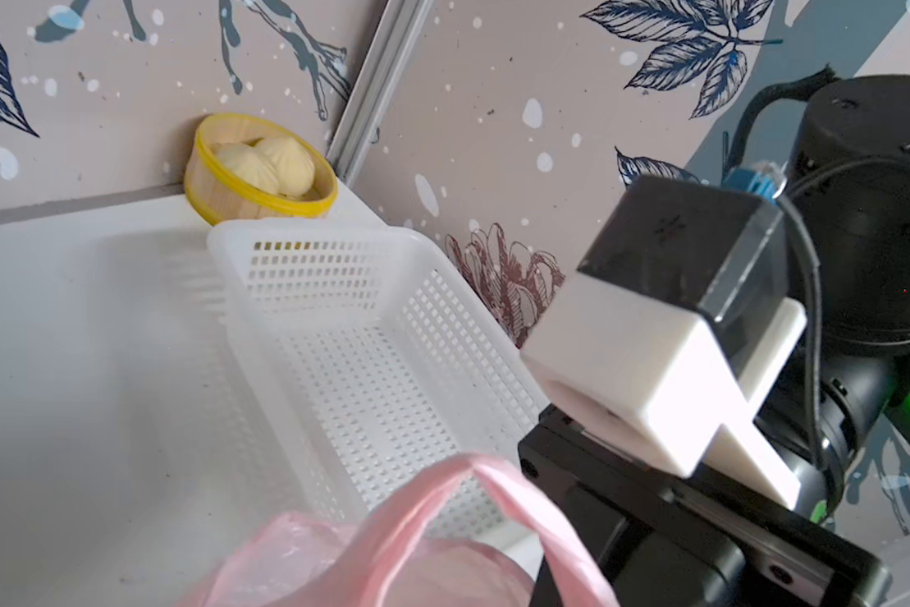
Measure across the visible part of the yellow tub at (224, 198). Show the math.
Real size: about 16.9 cm
Edges: (186, 170), (327, 161)
Size in the image = sqrt((327 - 186)^2 + (170 - 161)^2) = 141 px
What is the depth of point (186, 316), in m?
0.522
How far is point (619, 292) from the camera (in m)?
0.102
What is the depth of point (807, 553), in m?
0.141
